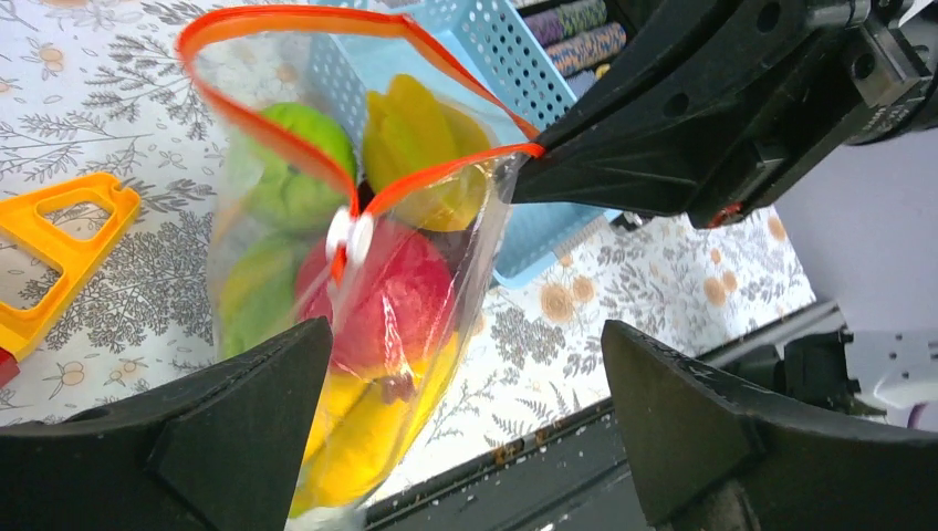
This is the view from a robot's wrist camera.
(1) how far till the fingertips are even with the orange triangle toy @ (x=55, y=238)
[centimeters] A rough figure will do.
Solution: 13 centimeters
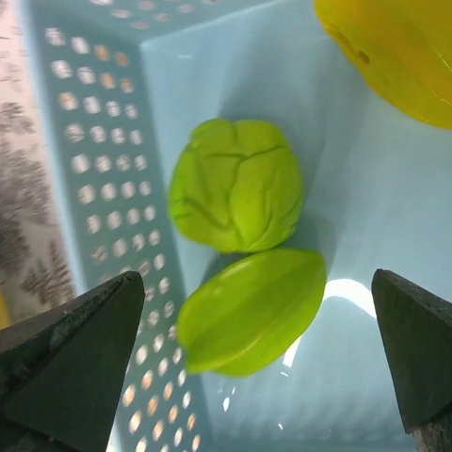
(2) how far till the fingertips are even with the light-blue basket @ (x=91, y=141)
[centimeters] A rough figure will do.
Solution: 8 centimeters
